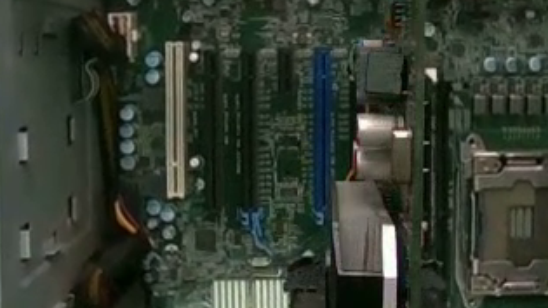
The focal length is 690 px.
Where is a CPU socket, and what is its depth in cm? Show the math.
Position in the image: (521, 199)
Edges: (521, 154), (524, 295)
Size in pixels = √((524 - 521)² + (295 - 154)²) = 141 px
Actual size ≈ 8.2 cm
Distance = focal length × actual size / size in pixels = 690 × 8.2 / 141 = 40.1 cm
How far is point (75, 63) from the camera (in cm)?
33.4
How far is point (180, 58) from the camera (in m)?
0.371
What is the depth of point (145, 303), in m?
0.375
